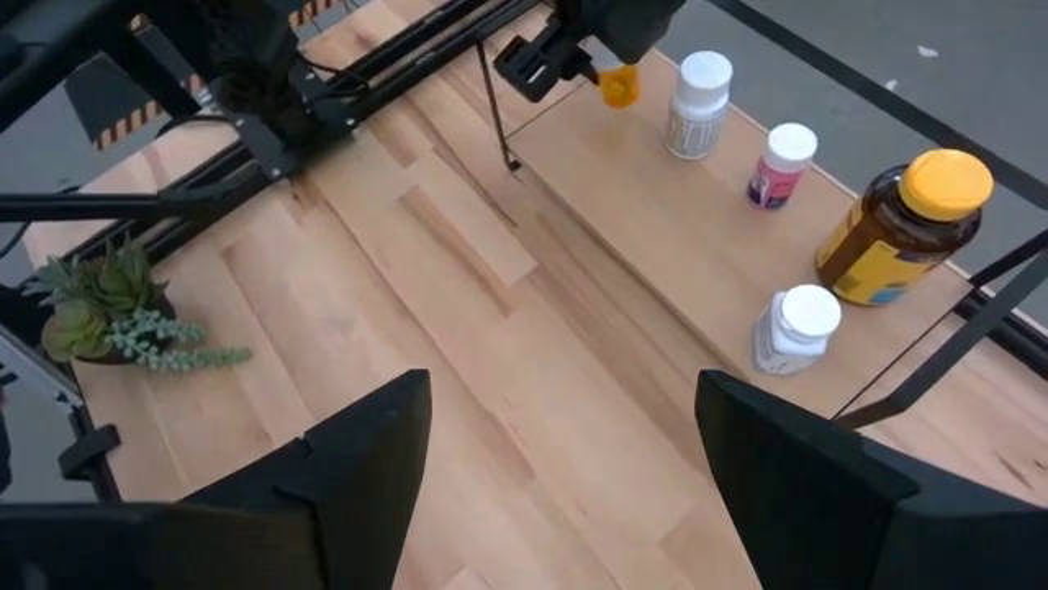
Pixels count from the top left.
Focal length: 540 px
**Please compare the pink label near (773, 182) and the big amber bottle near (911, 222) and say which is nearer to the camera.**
the big amber bottle

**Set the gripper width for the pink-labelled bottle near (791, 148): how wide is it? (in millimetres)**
35mm

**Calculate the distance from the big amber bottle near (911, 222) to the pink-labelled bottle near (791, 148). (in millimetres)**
114mm

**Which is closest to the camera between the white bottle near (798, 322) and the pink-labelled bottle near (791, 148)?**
the white bottle

